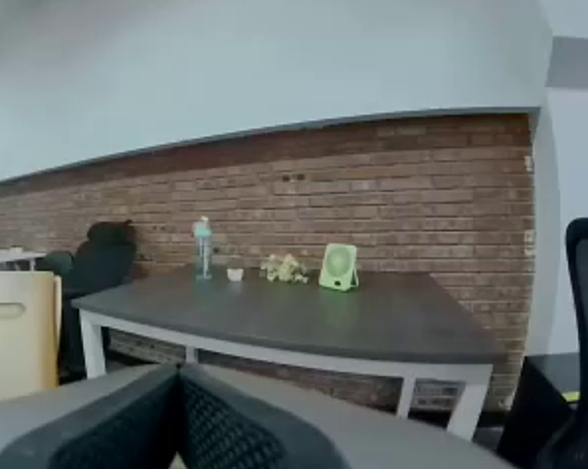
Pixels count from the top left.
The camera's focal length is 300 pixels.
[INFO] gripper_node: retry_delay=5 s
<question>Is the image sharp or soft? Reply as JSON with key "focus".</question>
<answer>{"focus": "soft"}</answer>
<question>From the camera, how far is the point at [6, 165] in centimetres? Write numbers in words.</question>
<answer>One hundred seventy-two centimetres</answer>
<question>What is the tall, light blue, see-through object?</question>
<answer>It is a water bottle.</answer>
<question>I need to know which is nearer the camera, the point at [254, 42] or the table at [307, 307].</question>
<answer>The table at [307, 307]</answer>
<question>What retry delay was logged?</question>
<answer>The logged retry delay was 5 s.</answer>
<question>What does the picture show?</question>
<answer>A dark-topped table with white legs stands by a brick wall, holding a bottle, a small white cup, pale flowers and a light green fan-like device.</answer>
